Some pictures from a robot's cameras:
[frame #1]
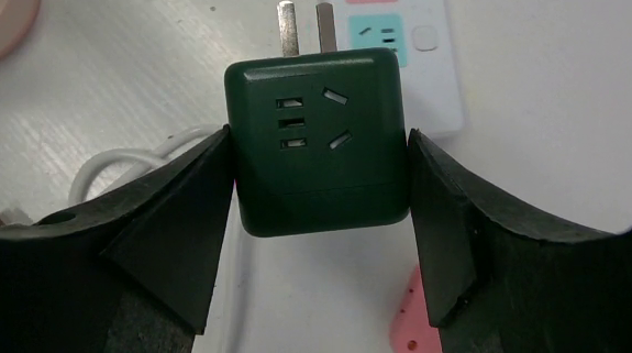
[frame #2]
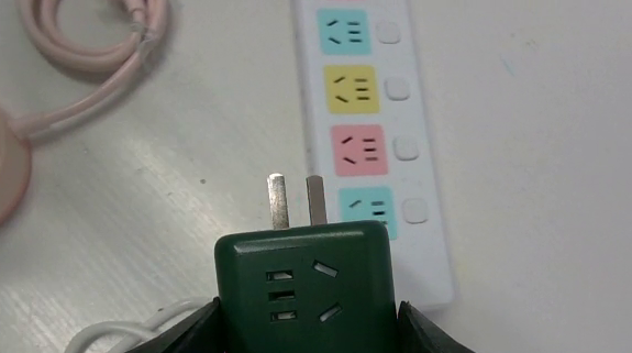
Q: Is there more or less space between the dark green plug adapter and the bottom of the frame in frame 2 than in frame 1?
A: less
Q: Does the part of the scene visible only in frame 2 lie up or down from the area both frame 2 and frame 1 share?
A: up
